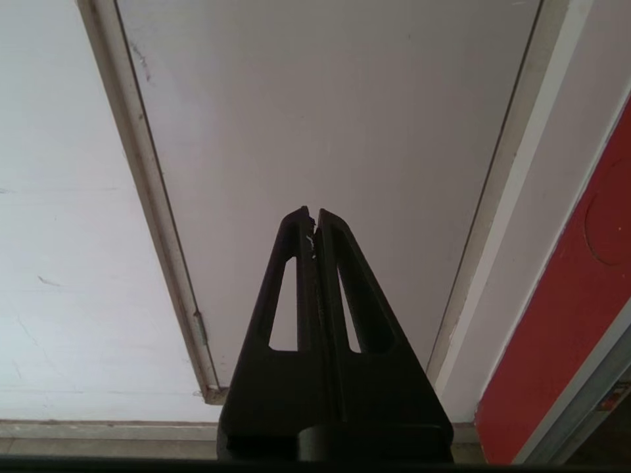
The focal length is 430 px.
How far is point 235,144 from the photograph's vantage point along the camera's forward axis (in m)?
0.617

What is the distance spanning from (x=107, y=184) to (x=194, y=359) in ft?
1.525

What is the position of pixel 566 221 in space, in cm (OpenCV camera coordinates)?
(37.9, -2.3, 68.6)

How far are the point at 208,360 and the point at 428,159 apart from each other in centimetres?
65.1

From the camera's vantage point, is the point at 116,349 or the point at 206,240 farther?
the point at 116,349

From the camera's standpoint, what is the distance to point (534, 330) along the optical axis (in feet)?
2.565

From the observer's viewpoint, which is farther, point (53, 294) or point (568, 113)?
point (53, 294)

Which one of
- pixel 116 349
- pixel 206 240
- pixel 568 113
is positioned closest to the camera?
pixel 568 113

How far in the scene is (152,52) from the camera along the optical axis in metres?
0.531

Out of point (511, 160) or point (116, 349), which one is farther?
point (116, 349)

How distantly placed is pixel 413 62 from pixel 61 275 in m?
0.674

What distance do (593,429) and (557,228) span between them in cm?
33.9

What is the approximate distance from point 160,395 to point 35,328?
33.1cm

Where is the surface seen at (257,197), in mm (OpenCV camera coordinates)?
(-95, -63, 678)

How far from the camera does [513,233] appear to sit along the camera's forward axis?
2.303 feet

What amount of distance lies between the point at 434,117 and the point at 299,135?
0.618 ft

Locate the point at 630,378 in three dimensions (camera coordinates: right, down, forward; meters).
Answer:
(0.442, 0.202, 0.642)

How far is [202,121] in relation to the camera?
592mm

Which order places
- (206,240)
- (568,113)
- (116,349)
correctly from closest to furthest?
(568,113) < (206,240) < (116,349)

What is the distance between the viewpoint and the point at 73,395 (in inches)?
38.78

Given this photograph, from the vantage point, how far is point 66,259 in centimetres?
70.2

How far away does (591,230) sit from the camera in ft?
2.079

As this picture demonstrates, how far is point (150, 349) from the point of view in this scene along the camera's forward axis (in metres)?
0.874
